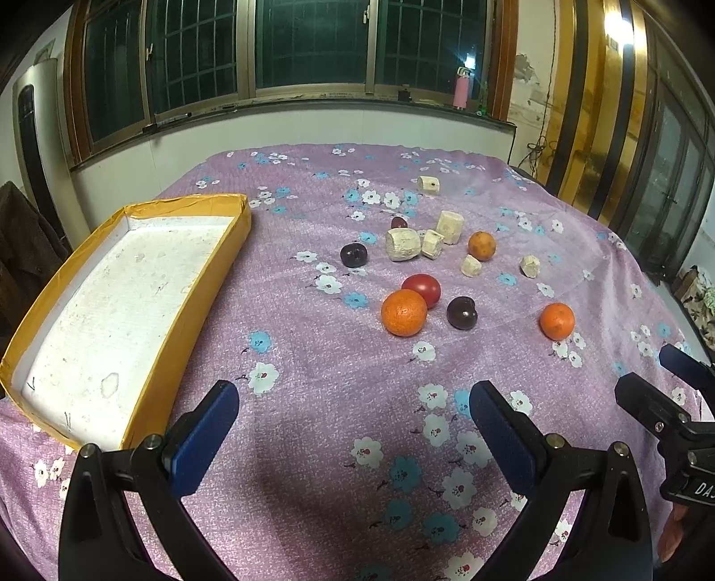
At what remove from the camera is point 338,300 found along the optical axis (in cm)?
22.6

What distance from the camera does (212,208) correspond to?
301 mm

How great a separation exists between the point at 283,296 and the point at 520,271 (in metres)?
0.253

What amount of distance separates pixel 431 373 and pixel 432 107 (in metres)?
1.283

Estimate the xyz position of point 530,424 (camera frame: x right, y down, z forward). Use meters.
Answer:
(0.057, 0.039, 0.069)

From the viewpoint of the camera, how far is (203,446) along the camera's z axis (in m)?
0.071

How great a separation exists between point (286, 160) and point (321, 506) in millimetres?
560

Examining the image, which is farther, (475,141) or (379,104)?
(475,141)

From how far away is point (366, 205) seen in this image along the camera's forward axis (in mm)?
358

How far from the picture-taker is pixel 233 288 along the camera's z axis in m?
0.235

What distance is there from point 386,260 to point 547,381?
0.186m

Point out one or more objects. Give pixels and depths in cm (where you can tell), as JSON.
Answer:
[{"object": "pink bottle", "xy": [460, 87], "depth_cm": 92.8}, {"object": "empty yellow-rimmed tray", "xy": [205, 286], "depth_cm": 19.4}, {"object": "purple flowered cloth", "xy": [312, 358], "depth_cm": 18.6}, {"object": "tall white appliance", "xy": [33, 148]}, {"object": "red tomato", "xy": [424, 288], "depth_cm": 21.1}]

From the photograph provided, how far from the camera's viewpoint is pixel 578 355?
187 mm

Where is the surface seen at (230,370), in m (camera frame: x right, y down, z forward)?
(-0.087, 0.048, 0.174)

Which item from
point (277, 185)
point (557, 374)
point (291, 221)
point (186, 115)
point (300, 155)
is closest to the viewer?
point (557, 374)

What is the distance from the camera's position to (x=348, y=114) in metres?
1.048

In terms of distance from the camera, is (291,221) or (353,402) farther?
(291,221)

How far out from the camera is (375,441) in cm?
14.5
